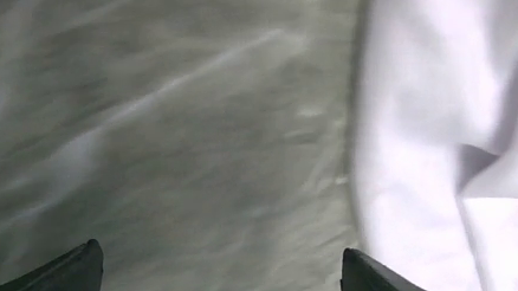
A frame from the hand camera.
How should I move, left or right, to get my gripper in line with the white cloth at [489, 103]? Right
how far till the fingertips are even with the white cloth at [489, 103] 8.0 centimetres
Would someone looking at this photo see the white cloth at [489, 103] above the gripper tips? Yes
